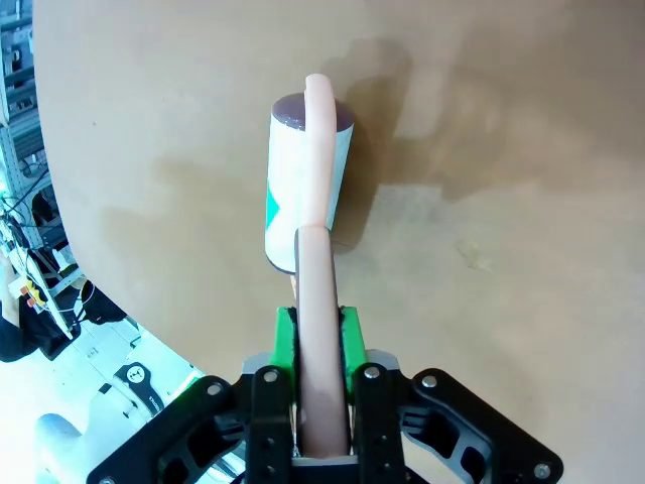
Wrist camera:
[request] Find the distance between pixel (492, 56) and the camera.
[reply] Maybe 14 centimeters.
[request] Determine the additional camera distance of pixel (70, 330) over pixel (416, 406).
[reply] It's 147 centimeters deeper.
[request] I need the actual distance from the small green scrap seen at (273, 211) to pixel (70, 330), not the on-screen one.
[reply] Looks like 194 centimeters.
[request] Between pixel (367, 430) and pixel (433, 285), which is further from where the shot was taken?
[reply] Pixel (433, 285) is further.
